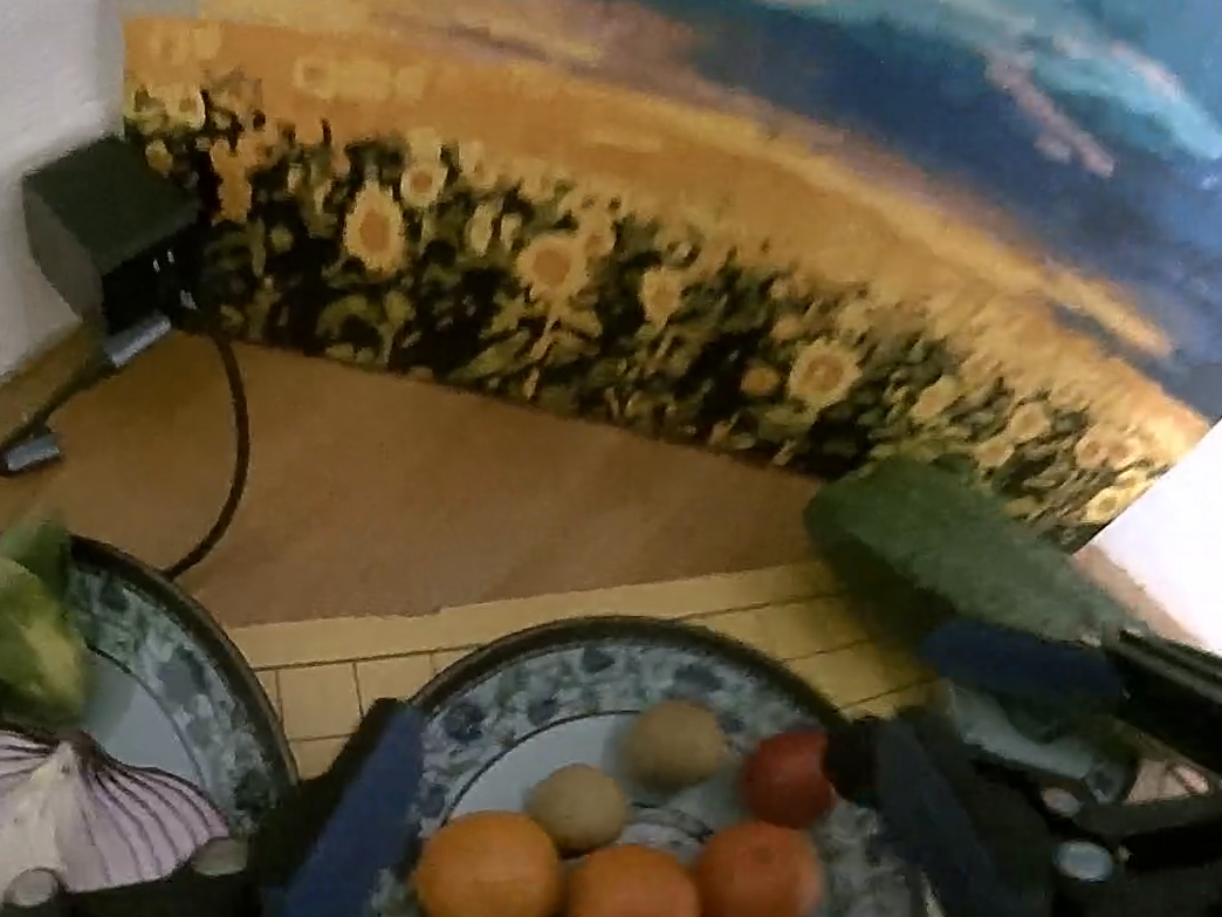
[request] Mirror this picture across its horizontal midline: is the sunflower painting now right or left of centre? Format: JSON
[reply] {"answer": "right"}
[request] To push the sunflower painting off the nearer of the photo's left and right edges, which side of it do I poke, right or left? Format: JSON
[reply] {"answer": "left"}
[request] Which has less clearance from the photo's bottom edge, the sunflower painting or the tan round fruit at (x=674, y=744)? Format: JSON
[reply] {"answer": "the tan round fruit"}
